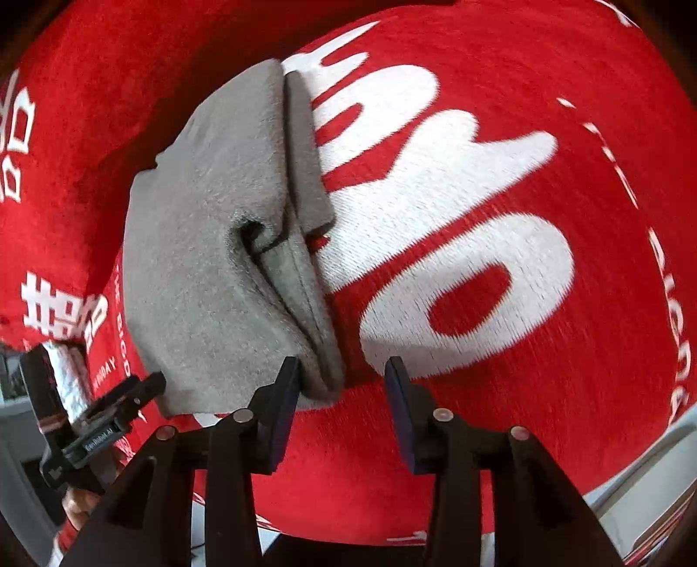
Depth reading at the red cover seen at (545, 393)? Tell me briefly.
Roughly 9.7 centimeters from the viewpoint.
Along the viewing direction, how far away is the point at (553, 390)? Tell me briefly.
9.5 centimeters or so.
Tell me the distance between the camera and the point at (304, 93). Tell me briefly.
The point at (304, 93) sits about 16.2 centimeters away.
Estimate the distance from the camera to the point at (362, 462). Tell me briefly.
Close to 14.2 centimeters.
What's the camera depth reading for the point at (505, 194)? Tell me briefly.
About 11.2 centimeters.
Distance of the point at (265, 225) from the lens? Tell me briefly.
13.2 centimeters.
